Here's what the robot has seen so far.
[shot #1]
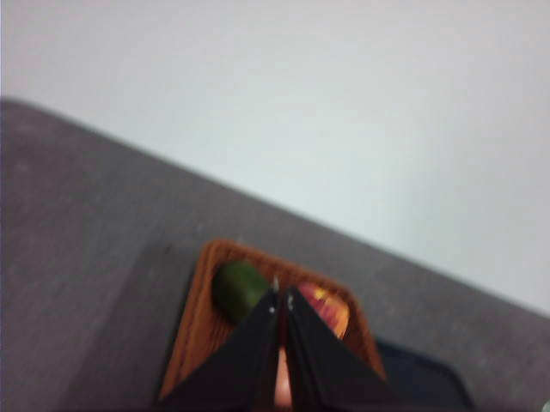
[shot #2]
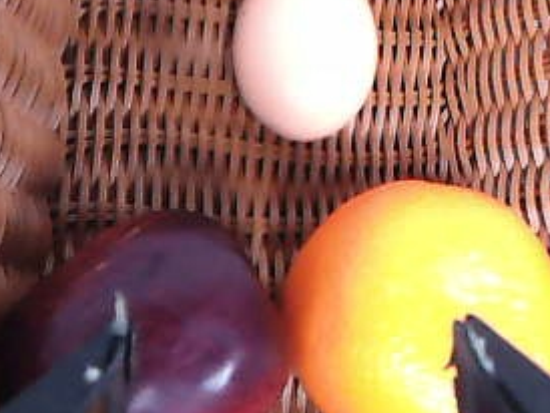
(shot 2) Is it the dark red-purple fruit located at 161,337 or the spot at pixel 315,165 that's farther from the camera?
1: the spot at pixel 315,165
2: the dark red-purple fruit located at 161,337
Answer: 1
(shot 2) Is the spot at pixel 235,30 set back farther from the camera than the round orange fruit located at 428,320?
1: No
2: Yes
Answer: 2
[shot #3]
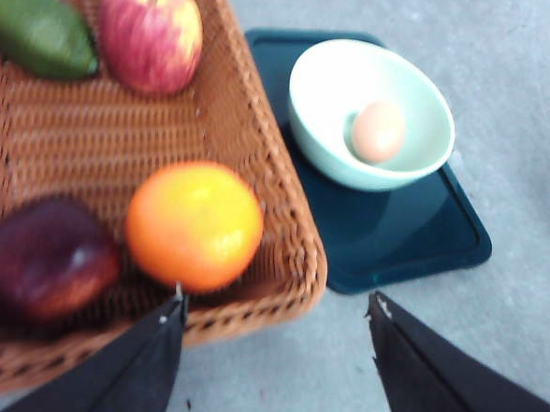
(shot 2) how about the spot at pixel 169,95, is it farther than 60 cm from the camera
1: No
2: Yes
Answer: 1
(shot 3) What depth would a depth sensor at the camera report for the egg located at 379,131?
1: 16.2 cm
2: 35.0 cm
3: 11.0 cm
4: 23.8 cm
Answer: 2
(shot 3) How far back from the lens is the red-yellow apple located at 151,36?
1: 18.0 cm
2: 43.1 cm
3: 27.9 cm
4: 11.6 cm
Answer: 3
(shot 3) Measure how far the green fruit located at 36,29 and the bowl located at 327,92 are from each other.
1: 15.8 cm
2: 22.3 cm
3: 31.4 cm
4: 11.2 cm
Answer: 2
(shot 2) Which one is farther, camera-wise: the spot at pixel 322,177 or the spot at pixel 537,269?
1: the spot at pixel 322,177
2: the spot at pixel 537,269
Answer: 1
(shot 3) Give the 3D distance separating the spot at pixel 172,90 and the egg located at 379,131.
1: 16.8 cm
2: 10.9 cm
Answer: 1
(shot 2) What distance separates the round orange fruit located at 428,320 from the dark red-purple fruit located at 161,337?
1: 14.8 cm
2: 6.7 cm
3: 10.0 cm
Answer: 2
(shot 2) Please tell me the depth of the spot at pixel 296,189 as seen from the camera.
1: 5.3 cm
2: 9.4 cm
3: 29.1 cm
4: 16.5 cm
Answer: 3
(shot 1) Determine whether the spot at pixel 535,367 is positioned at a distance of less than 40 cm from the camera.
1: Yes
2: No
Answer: 2
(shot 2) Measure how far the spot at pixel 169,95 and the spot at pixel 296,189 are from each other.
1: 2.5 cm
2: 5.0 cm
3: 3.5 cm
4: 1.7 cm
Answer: 2
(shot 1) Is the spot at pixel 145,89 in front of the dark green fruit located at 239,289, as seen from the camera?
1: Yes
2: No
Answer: 2
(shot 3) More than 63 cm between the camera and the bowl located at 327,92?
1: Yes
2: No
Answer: 2
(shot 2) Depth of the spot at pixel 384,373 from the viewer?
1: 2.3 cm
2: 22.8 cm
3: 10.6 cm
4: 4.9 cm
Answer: 2
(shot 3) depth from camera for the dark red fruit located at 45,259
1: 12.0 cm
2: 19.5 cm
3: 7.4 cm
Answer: 2
